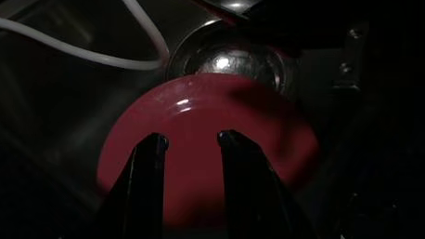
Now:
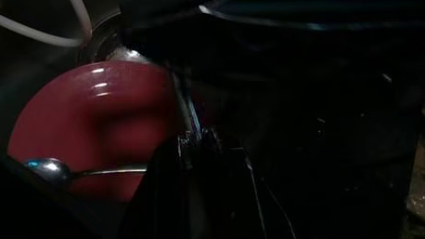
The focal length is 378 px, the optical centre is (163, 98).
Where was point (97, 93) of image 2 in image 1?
[180, 109]
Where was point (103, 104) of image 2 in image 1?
[188, 120]
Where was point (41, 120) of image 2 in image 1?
[128, 143]
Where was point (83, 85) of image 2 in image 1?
[164, 103]
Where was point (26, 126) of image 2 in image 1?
[115, 150]
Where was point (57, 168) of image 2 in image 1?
hidden
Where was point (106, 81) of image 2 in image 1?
[188, 96]
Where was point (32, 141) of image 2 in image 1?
[121, 165]
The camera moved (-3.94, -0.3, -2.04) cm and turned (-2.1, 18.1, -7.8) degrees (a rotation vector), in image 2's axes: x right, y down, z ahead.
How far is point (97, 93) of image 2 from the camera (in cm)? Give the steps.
Match in image 1: (180, 109)
Lens distortion: small
With the camera's turn undone = (180, 109) rotated by (2.1, -18.1, 7.8) degrees = (58, 89)
Disparity in x = 58 - 97 = -39 px
Pixels from centre = 58 - 163 = -105 px
Depth = (focal length × move right - pixels from centre × move ahead) / disparity = (378 × (-3.94) - (-105) × (-2.04)) / (-39) = (-1489.32 - 214.2) / (-39) = -1703.52 / (-39) = 43.7 cm
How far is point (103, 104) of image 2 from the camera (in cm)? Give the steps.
Match in image 1: (188, 120)
Lens distortion: small
With the camera's turn undone = (188, 120) rotated by (2.1, -18.1, 7.8) degrees = (65, 101)
Disparity in x = 65 - 103 = -38 px
Pixels from centre = 65 - 163 = -98 px
Depth = (focal length × move right - pixels from centre × move ahead) / disparity = (378 × (-3.94) - (-98) × (-2.04)) / (-38) = (-1489.32 - 199.92) / (-38) = -1689.24 / (-38) = 44.5 cm
